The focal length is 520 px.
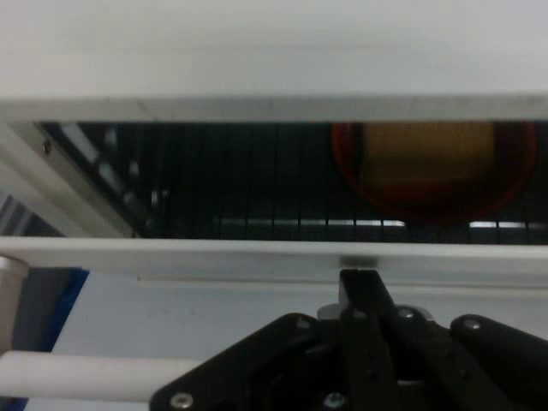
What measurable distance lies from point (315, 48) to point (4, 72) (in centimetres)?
11.7

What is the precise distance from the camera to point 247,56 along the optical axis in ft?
0.631

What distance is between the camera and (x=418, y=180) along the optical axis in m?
0.415

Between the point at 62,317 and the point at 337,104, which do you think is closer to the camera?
the point at 337,104

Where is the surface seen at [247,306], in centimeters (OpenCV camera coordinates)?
(-2.4, 9.3, 47.0)

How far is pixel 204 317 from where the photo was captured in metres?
0.470

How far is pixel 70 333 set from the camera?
18.66 inches

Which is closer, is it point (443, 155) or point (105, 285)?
point (443, 155)

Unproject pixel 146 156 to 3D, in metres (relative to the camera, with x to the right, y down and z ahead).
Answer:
(-0.098, -0.037, 0.397)

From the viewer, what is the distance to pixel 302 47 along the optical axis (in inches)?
7.56

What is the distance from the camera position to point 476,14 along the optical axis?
0.192 meters

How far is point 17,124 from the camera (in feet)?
0.691

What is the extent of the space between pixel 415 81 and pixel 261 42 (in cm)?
5.8

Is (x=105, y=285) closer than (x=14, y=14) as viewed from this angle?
No

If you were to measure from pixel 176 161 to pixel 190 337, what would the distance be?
16.0 centimetres

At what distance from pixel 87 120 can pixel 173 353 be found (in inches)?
12.02

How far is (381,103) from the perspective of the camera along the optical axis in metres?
0.185

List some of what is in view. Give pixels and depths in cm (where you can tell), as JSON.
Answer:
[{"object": "wire rack", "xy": [232, 183]}, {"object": "red dish", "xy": [437, 202], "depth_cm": 41.9}]
